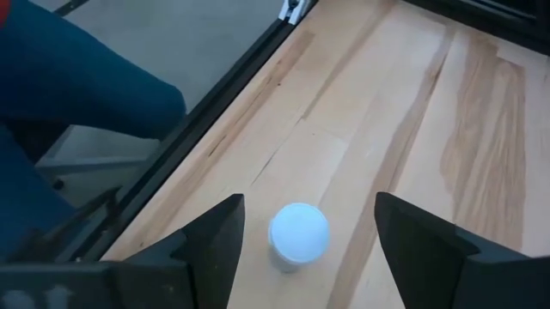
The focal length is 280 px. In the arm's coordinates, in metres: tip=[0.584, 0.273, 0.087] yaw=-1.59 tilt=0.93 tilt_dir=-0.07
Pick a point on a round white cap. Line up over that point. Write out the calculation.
Round white cap: pixel (298, 233)
Spot straight below the gripper: (298, 217)
Gap right in the picture ≈ 0.000 m
Gap up in the picture ≈ -0.007 m
Picture right, in the arm's axes = (cos(yaw), sin(yaw)) = (cos(-1.59), sin(-1.59)) = (-0.019, -1.000)
Picture up, in the arm's axes = (-sin(yaw), cos(yaw)) = (1.000, -0.019)
Move = gap right × picture right + gap up × picture up = 0.000 × (-0.019, -1.000) + (-0.007) × (1.000, -0.019) = (-0.007, 0.000) m
New position = tip + move = (0.584, 0.273) + (-0.007, 0.000) = (0.577, 0.273) m
Distance to move = √((-0.007)² + 0.000²) = 0.007 m
Lined up before the move (within 0.02 m)? 0.007 < 0.02, so yes
